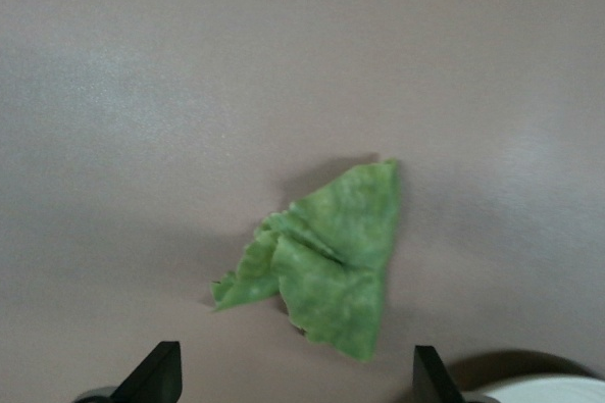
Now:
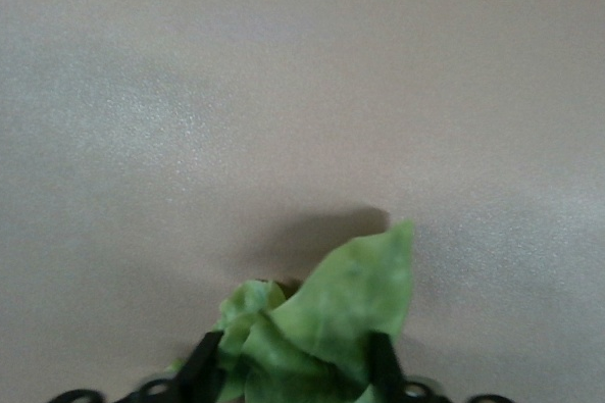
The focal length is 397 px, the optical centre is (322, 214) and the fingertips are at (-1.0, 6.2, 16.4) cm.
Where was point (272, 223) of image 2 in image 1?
[288, 173]
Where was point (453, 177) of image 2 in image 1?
[415, 129]
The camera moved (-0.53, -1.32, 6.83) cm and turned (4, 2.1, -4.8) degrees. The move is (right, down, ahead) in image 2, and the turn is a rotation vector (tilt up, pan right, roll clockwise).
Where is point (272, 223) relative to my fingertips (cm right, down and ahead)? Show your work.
In image 1: (288, 173)
Lens distortion: small
Corrected for the turn = (288, 173) rotated by (-4, -2.1, 4.8) degrees = (276, 197)
Disparity in y = 197 - 223 = -26 px
Pixels from centre = 197 - 214 = -17 px
Depth = (focal length · move down - pixels from centre · move ahead) / disparity = (397 · (-1.32) - (-17) · 6.83) / (-26) = (-524.04 - (-116.11)) / (-26) = -407.93 / (-26) = 15.7 cm
Right of the camera = (x - centre x) · depth / focal length = (272 - 322) · 15.7 / 397 = -2.0 cm
Down from the camera = (y - centre y) · depth / focal length = (223 - 214) · 15.7 / 397 = 0.4 cm
From the fingertips = (right, down, depth) - fingertips = (-2.0, 0.4, 15.7) - (-1.0, 6.2, 16.4) = (-1.0, -5.8, -0.7) cm
Between the fingers? no
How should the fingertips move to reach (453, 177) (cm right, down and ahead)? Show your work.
In image 1: (415, 129)
Lens distortion: small
Corrected for the turn = (415, 129) rotated by (-4, -2.1, 4.8) degrees = (404, 165)
Disparity in x = 404 - 453 = -49 px
Pixels from centre = 404 - 322 = 82 px
Depth = (focal length · move right - pixels from centre · move ahead) / disparity = (397 · (-0.53) - 82 · 6.83) / (-49) = (-210.41 - 560.06) / (-49) = -770.47 / (-49) = 15.7 cm
Right of the camera = (x - centre x) · depth / focal length = (453 - 322) · 15.7 / 397 = 5.2 cm
Down from the camera = (y - centre y) · depth / focal length = (177 - 214) · 15.7 / 397 = -1.5 cm
From the fingertips = (right, down, depth) - fingertips = (5.2, -1.5, 15.7) - (-1.0, 6.2, 16.4) = (6.2, -7.7, -0.7) cm
Between the fingers? no
